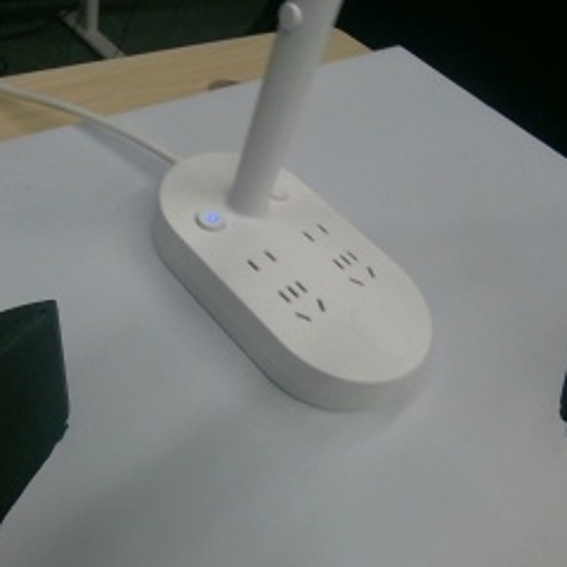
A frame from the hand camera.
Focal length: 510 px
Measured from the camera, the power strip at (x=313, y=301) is 26.4cm away.
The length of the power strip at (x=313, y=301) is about 17.6cm.
